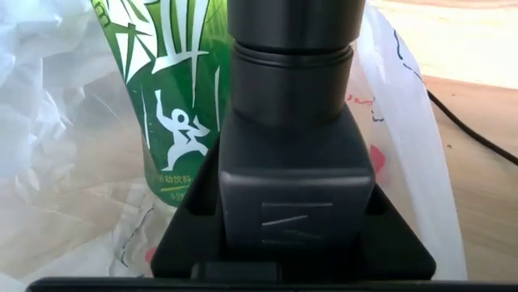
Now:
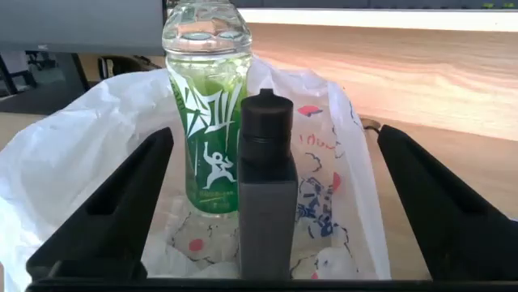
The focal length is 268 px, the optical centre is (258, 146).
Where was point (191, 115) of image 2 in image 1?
[123, 38]
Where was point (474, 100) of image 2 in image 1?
out of view
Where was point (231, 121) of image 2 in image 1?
[201, 51]
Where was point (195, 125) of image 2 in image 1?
[134, 57]
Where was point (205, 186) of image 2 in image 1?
[165, 168]
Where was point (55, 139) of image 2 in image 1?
out of view
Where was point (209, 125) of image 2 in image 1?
[156, 56]
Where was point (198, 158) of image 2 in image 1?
[149, 120]
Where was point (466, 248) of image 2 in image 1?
on the gripper
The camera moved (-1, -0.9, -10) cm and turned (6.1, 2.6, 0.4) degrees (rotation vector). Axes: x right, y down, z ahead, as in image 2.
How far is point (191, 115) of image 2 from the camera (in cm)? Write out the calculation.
Match in image 1: (123, 38)
Lens distortion: small
Corrected for the turn = (123, 38) rotated by (-6.1, -2.6, -0.4) degrees = (112, 69)
Parallax in x = 112 - 191 = -79 px
Pixels from centre = 112 - 258 = -146 px
Depth = (focal length * move right - pixels from centre * move ahead) / parallax = (268 * (-1) - (-146) * (-10)) / (-79) = (-268 - 1460) / (-79) = -1728 / (-79) = 21.9 cm
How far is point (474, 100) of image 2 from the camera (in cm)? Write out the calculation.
Match in image 1: out of view, so can't triangulate
Depth by eye: about 42.4 cm
